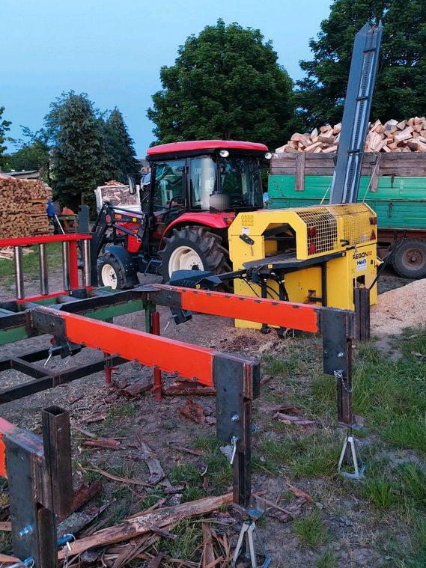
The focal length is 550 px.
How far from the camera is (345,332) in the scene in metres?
2.96

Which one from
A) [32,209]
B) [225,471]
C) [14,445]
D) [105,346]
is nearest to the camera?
[14,445]

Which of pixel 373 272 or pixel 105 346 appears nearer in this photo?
pixel 105 346

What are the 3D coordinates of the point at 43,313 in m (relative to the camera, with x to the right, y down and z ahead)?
(-1.02, 0.18, 3.39)

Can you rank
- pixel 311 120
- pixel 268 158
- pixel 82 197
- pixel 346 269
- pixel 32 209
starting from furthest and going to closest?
pixel 82 197 > pixel 311 120 > pixel 32 209 > pixel 268 158 > pixel 346 269

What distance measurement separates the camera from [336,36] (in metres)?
20.1

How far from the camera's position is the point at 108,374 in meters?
5.04

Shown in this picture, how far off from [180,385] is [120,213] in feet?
16.3

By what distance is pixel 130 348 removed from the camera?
2771mm

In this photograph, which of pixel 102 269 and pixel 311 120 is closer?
pixel 102 269

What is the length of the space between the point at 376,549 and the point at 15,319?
2441 mm

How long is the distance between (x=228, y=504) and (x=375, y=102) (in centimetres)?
1854

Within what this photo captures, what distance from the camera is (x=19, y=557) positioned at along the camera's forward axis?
180 centimetres

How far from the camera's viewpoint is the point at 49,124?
32.4 m

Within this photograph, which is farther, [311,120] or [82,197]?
[82,197]

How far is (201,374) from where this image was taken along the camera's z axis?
2416 millimetres

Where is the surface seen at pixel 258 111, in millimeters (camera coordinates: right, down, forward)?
(2024, -7666, 24173)

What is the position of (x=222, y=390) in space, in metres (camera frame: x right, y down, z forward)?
(0.04, 0.44, 2.31)

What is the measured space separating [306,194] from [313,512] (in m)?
8.28

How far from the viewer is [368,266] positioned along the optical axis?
6865 mm

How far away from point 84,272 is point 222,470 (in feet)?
7.57

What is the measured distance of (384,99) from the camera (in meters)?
18.8

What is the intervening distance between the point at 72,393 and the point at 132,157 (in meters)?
33.6
